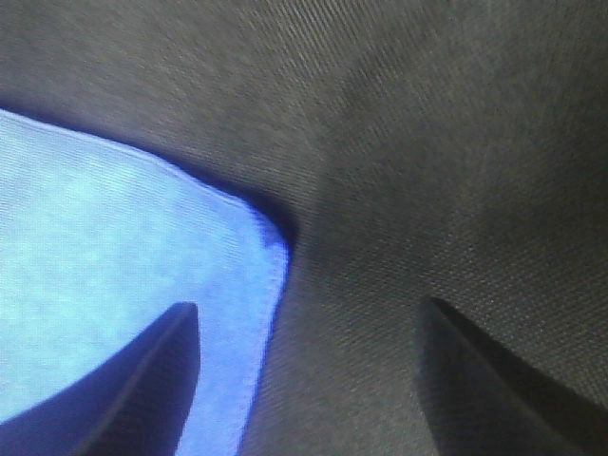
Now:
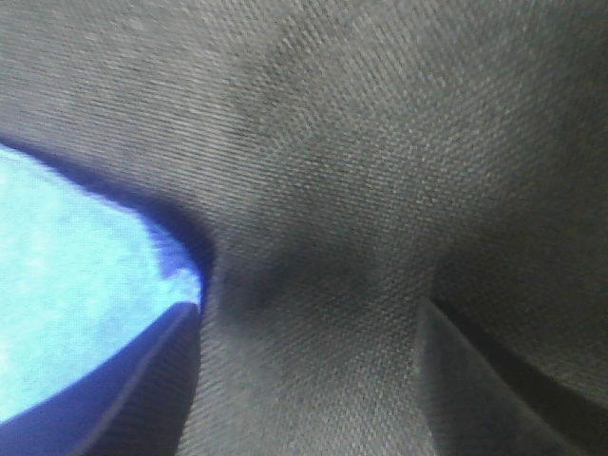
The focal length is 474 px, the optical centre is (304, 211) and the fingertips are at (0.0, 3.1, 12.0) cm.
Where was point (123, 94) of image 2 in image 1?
[230, 109]
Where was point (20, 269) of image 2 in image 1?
[142, 243]
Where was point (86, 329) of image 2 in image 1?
[193, 291]
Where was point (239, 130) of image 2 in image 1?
[321, 138]
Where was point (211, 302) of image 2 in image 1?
[293, 272]
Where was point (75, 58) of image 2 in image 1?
[194, 80]
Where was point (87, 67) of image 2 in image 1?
[203, 88]
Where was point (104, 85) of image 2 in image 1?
[215, 102]
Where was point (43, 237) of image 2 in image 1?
[162, 219]
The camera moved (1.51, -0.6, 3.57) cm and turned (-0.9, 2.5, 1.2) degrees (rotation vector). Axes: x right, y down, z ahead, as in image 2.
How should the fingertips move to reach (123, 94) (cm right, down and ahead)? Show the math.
Match in image 1: (230, 109)
Lens distortion: small
Corrected for the turn = (230, 109) rotated by (0.9, -2.5, -1.2) degrees = (206, 102)
Parallax in x = 206 − 123 = 83 px
Pixels from centre = 206 − 304 = -98 px
Depth = (focal length × move right − pixels from centre × move ahead) ÷ parallax = (474 × 1.51 − (-98) × 3.57) ÷ 83 = (715.74 − (-349.86)) ÷ 83 = 1065.6 ÷ 83 = 12.8 cm
Right of the camera = (x − centre x) × depth ÷ focal length = (123 − 304) × 12.8 ÷ 474 = -4.9 cm
Down from the camera = (y − centre y) × depth ÷ focal length = (94 − 211) × 12.8 ÷ 474 = -3.2 cm
Offset = (right, down, depth) − fingertips = (-4.9, -3.2, 12.8) − (0.0, 3.1, 12.0) = (-4.9, -6.3, 0.8) cm
Between the fingers? no
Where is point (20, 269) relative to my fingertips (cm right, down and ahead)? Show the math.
Match in image 1: (142, 243)
Lens distortion: small
Corrected for the turn = (142, 243) rotated by (0.9, -2.5, -1.2) degrees = (119, 240)
Parallax in x = 119 − 20 = 99 px
Pixels from centre = 119 − 304 = -185 px
Depth = (focal length × move right − pixels from centre × move ahead) ÷ parallax = (474 × 1.51 − (-185) × 3.57) ÷ 99 = (715.74 − (-660.45)) ÷ 99 = 1376.19 ÷ 99 = 13.9 cm
Right of the camera = (x − centre x) × depth ÷ focal length = (20 − 304) × 13.9 ÷ 474 = -8.3 cm
Down from the camera = (y − centre y) × depth ÷ focal length = (269 − 211) × 13.9 ÷ 474 = 1.7 cm
Offset = (right, down, depth) − fingertips = (-8.3, 1.7, 13.9) − (0.0, 3.1, 12.0) = (-8.3, -1.4, 1.9) cm
Between the fingers? no
